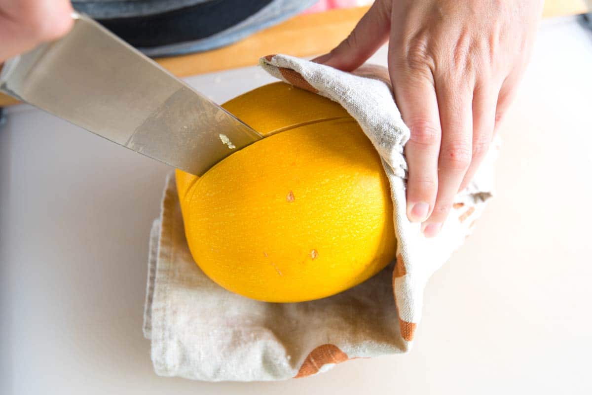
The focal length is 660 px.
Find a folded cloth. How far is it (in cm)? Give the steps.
Location: (314, 325)
Edge pixels: (163, 375), (494, 150)
Apparent size = sqrt((494 - 163)^2 + (375 - 150)^2) = 400 px
Physical size: about 25.5 cm
Depth = focal length * physical size / apparent size = 660 * 25.5 / 400 = 42.1 cm
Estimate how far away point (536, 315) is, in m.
0.449
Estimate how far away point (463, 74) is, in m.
0.381
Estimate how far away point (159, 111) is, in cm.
32.0
